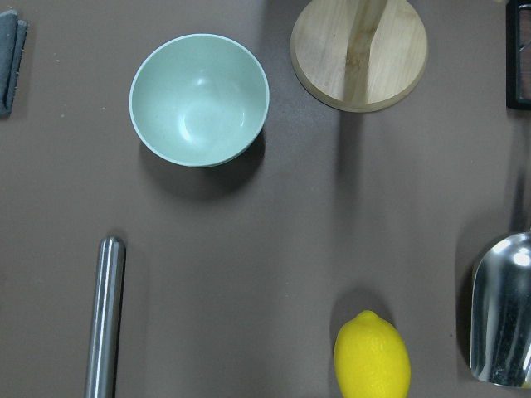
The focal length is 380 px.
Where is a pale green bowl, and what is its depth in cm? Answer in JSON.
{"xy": [200, 91], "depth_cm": 41.9}
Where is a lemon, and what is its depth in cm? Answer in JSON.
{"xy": [371, 360], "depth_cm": 31.5}
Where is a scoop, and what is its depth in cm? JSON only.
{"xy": [500, 331], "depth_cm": 36.3}
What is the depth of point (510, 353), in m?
0.36
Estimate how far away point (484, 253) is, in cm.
35.6
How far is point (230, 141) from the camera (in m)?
0.41
